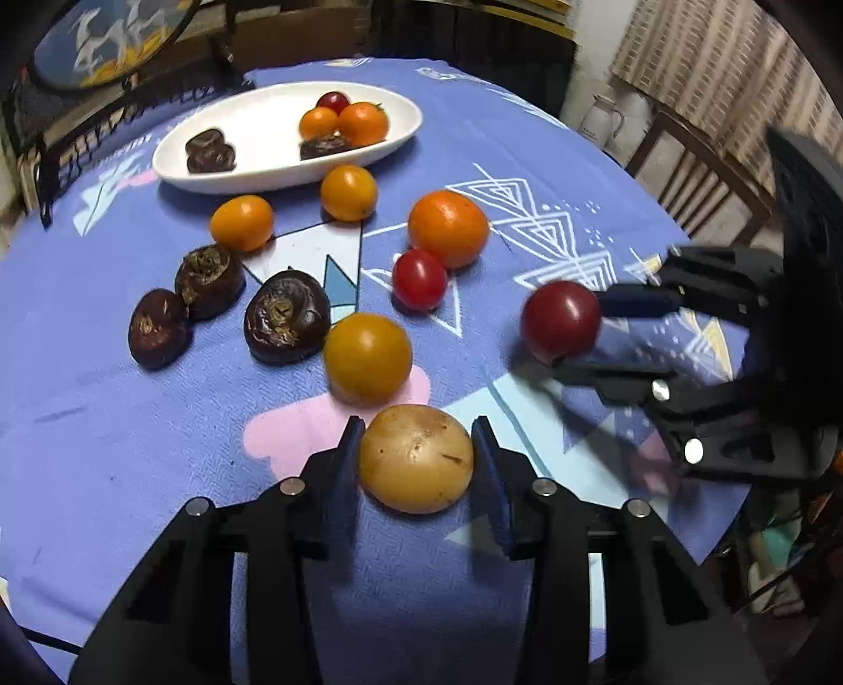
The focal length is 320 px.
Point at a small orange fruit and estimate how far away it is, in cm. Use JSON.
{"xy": [446, 224], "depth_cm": 15.8}
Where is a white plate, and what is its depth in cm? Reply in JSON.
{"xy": [258, 122], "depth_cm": 26.5}
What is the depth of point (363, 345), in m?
0.115
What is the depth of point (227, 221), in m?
0.152
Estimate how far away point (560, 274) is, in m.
0.199
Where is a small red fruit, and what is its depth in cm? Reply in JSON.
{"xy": [560, 317], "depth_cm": 12.4}
